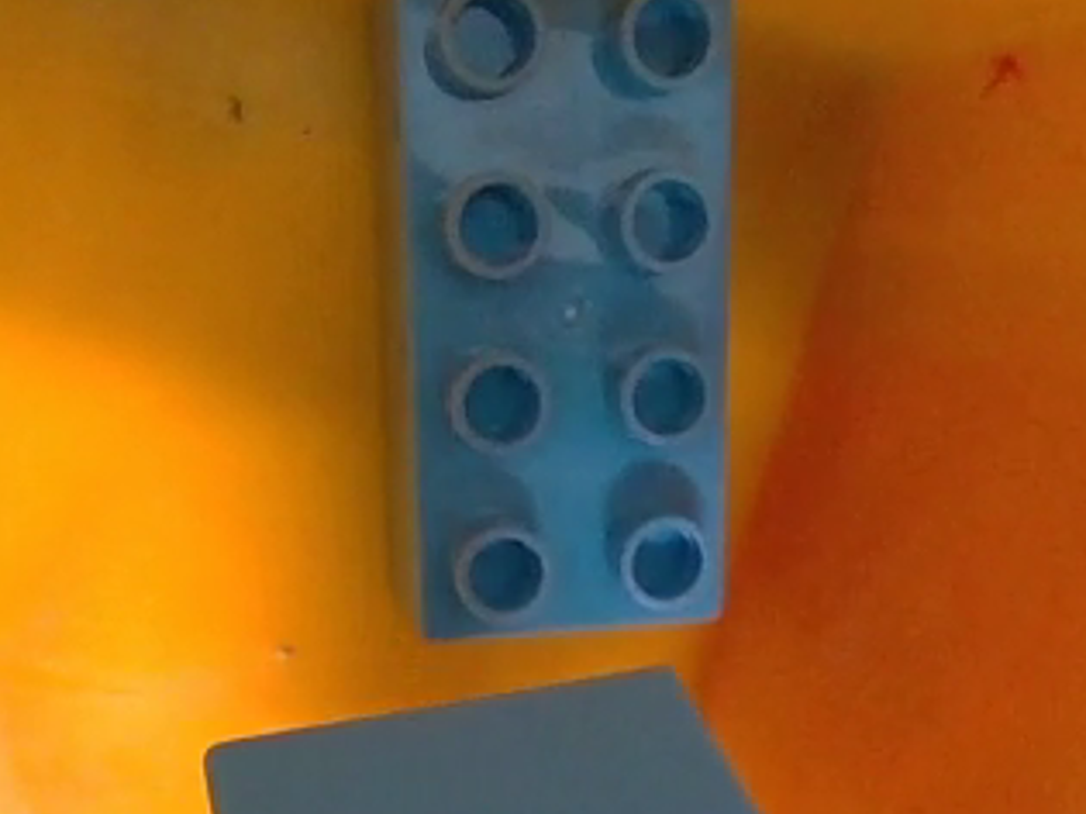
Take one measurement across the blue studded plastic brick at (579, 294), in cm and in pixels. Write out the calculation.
Real span ≈ 3.1 cm
Endpoints: (398, 294), (725, 294)
Span in pixels = 725 − 398 = 327 px
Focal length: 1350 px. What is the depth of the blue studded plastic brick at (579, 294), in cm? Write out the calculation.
Depth = focal length × real span / span in pixels = 1350 × 3.1 / 327 = 12.8 cm
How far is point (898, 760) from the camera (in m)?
0.124
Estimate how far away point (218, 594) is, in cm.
14.7
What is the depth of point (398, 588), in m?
0.147
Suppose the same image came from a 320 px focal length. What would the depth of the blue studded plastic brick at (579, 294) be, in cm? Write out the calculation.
Depth = focal length × real span / span in pixels = 320 × 3.1 / 327 = 3.0 cm
